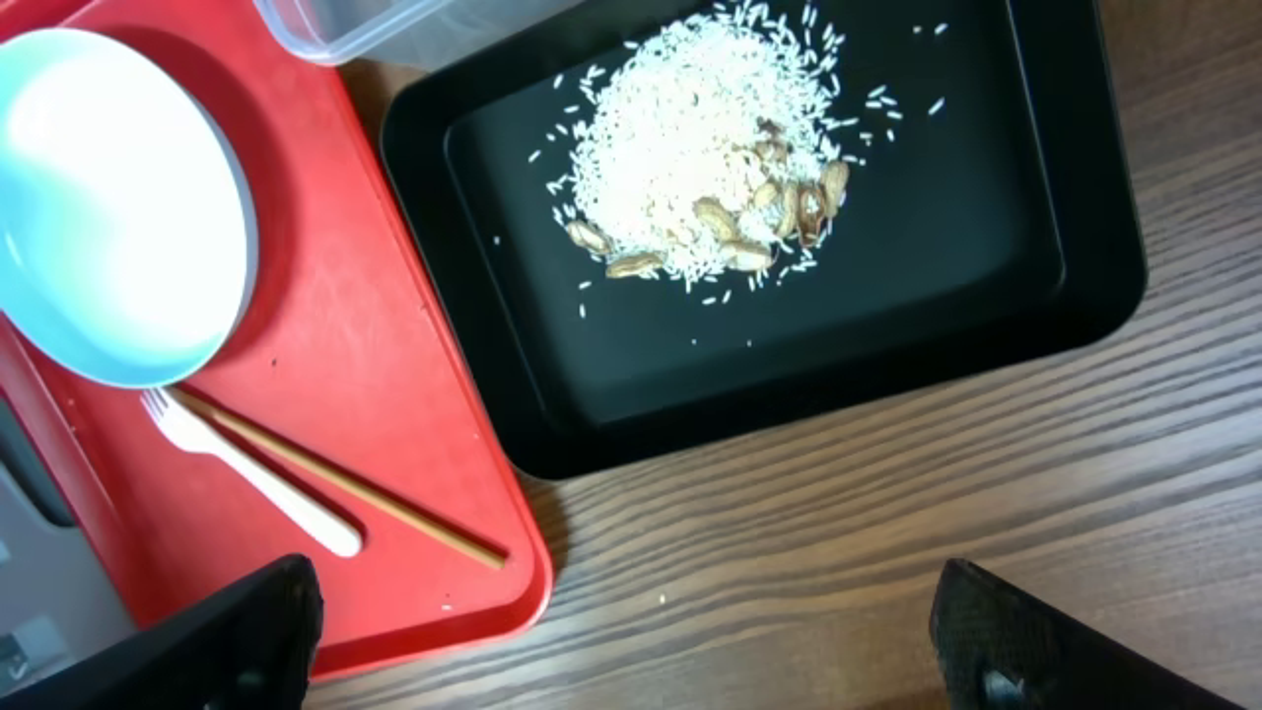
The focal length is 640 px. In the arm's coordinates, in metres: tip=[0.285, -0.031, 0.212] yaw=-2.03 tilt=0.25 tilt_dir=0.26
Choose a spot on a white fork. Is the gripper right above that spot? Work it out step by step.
White fork: at (182, 425)
Where the gripper would land: (704, 319)
Gap right in the picture ≈ -0.303 m
Gap up in the picture ≈ -0.076 m
Picture right, in the arm's axes = (cos(yaw), sin(yaw)) = (cos(-2.03), sin(-2.03)) = (-0.443, -0.896)
Picture up, in the arm's axes = (-sin(yaw), cos(yaw)) = (0.896, -0.443)
Move = gap right × picture right + gap up × picture up = -0.303 × (-0.443, -0.896) + (-0.076) × (0.896, -0.443) = (0.066, 0.305) m
Goal = tip + move = (0.285, -0.031) + (0.066, 0.305) = (0.351, 0.274) m
Distance to move = √(0.066² + 0.305²) = 0.312 m
Lined up (within 0.02 m)? 0.312 ≥ 0.02, so no
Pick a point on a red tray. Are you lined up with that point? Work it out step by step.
Red tray: at (340, 367)
Where the gripper would land: (704, 319)
Gap right in the picture ≈ -0.198 m
Gap up in the picture ≈ -0.037 m
Picture right, in the arm's axes = (cos(yaw), sin(yaw)) = (cos(-2.03), sin(-2.03)) = (-0.443, -0.896)
Picture up, in the arm's axes = (-sin(yaw), cos(yaw)) = (0.896, -0.443)
Move = gap right × picture right + gap up × picture up = -0.198 × (-0.443, -0.896) + (-0.037) × (0.896, -0.443) = (0.055, 0.194) m
Goal = tip + move = (0.285, -0.031) + (0.055, 0.194) = (0.340, 0.163) m
Distance to move = √(0.055² + 0.194²) = 0.202 m
Lined up (within 0.02 m)? 0.202 ≥ 0.02, so no
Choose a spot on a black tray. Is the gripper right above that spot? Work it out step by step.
Black tray: at (979, 275)
Where the gripper would land: (704, 319)
Gap right in the picture ≈ 0.118 m
Gap up in the picture ≈ 0.025 m
Picture right, in the arm's axes = (cos(yaw), sin(yaw)) = (cos(-2.03), sin(-2.03)) = (-0.443, -0.896)
Picture up, in the arm's axes = (-sin(yaw), cos(yaw)) = (0.896, -0.443)
Move = gap right × picture right + gap up × picture up = 0.118 × (-0.443, -0.896) + 0.025 × (0.896, -0.443) = (-0.030, -0.117) m
Goal = tip + move = (0.285, -0.031) + (-0.030, -0.117) = (0.255, -0.148) m
Distance to move = √((-0.030)² + (-0.117)²) = 0.121 m
Lined up (within 0.02 m)? 0.121 ≥ 0.02, so no
